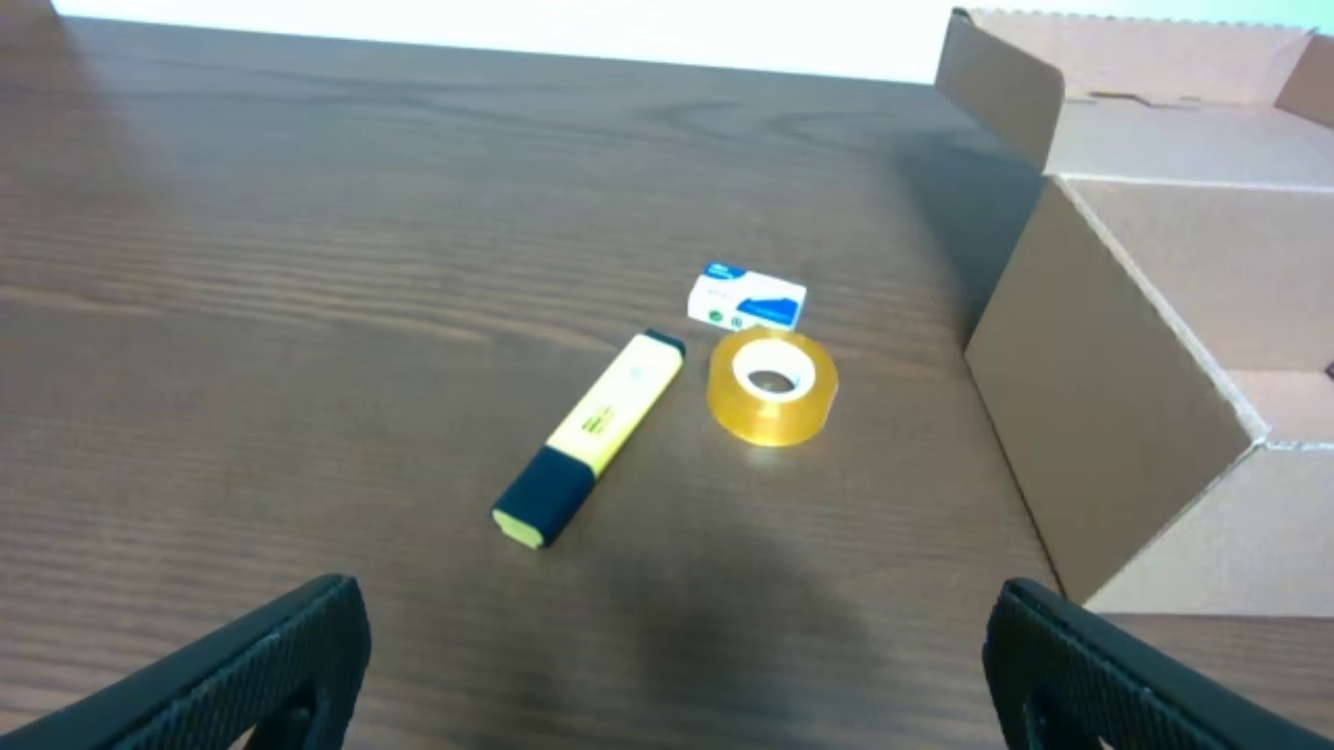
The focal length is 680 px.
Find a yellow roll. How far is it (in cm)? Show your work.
Position in the image: (776, 419)
Endpoints: (709, 386), (836, 386)
Size in pixels = 836 − 709 = 127 px
True size ≈ 5.4 cm
Depth = focal length × true size / size in pixels = 680 × 5.4 / 127 = 28.9 cm
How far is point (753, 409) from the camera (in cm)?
28.1
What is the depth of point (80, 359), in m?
0.299
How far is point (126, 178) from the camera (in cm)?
40.1
